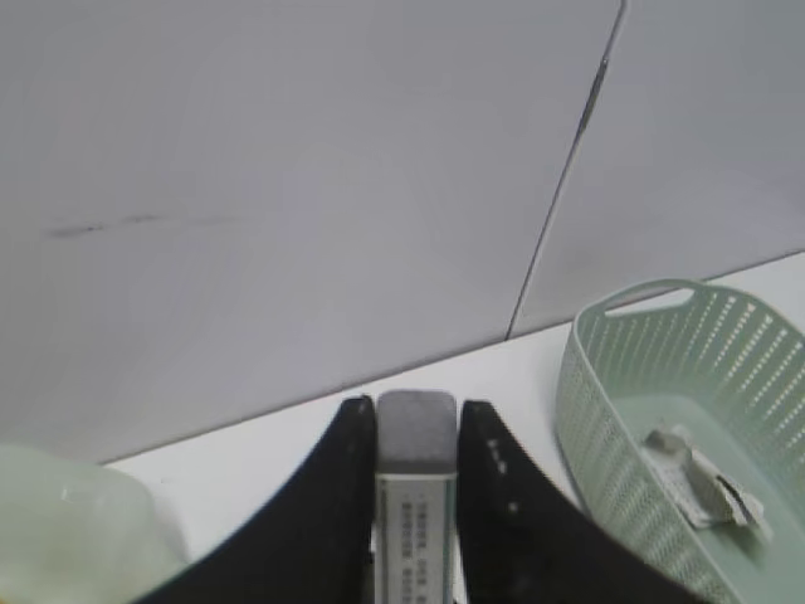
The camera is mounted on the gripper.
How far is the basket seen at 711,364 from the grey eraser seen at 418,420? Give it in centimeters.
39.4 cm
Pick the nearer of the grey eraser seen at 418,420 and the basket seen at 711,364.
the grey eraser
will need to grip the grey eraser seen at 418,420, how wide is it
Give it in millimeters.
13 mm
